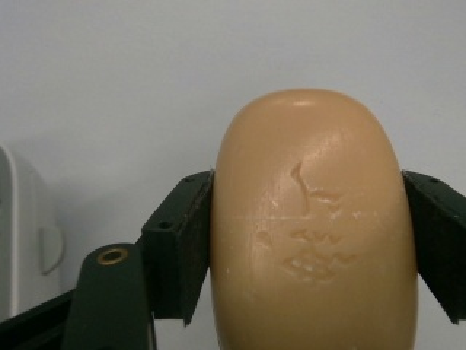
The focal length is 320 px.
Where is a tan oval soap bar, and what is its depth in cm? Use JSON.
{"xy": [315, 271], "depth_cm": 7.4}
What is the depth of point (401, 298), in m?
0.078
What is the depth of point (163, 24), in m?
0.259
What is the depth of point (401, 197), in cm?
8.6
